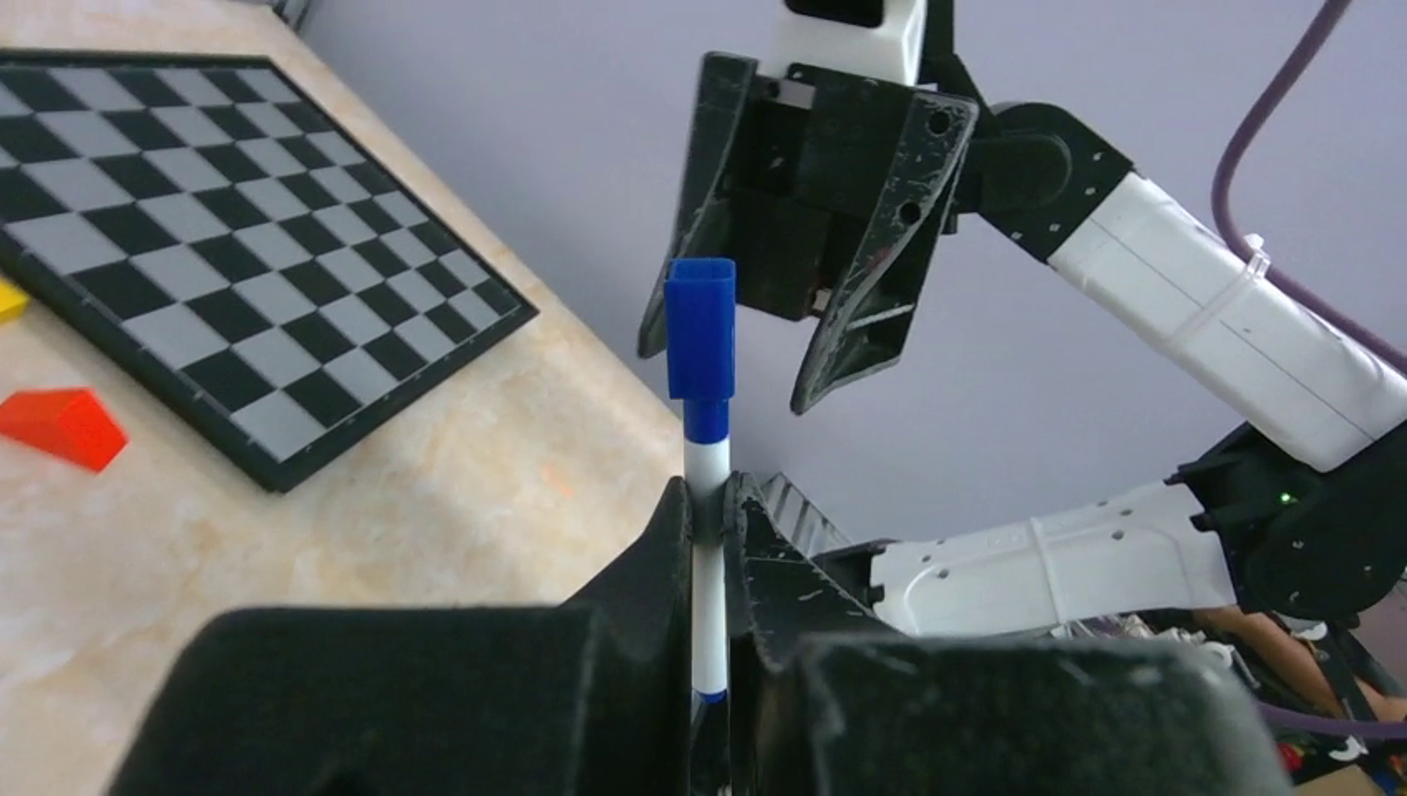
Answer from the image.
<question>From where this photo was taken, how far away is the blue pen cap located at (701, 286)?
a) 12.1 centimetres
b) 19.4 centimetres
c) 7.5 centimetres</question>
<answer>a)</answer>
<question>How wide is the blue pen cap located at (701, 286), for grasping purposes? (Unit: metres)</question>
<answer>0.012 metres</answer>
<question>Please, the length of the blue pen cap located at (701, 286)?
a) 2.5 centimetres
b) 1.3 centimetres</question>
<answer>a)</answer>
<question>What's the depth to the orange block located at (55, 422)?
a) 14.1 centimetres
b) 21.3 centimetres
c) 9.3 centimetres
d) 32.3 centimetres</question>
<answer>d)</answer>
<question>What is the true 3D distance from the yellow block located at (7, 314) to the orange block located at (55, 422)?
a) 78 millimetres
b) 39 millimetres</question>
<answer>a)</answer>
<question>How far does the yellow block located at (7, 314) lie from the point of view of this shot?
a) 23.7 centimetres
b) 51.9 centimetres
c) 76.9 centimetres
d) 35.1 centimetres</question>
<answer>d)</answer>
